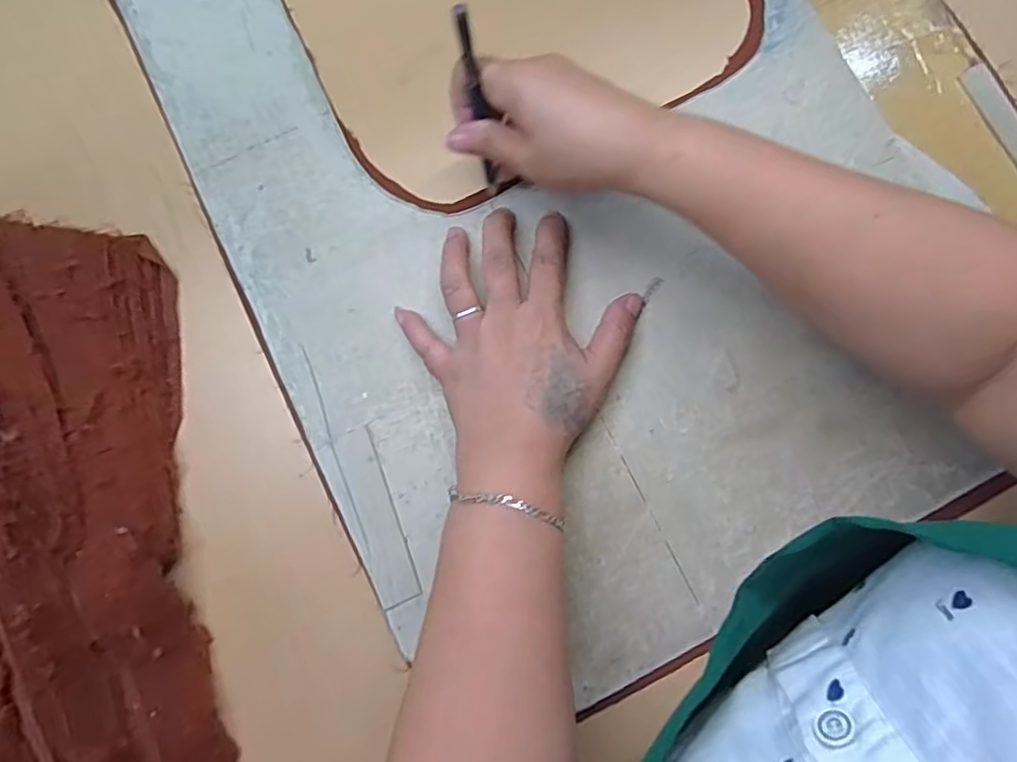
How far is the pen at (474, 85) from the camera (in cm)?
32.3
